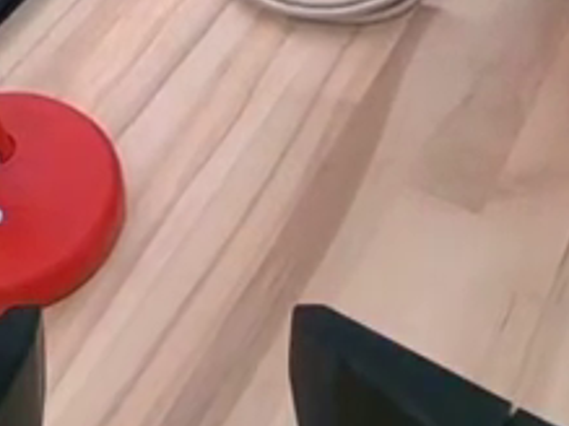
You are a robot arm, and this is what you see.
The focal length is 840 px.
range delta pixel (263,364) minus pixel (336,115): -10.2 centimeters
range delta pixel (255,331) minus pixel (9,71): -9.3 centimeters
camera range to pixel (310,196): 50.9 centimeters
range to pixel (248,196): 50.5 centimeters
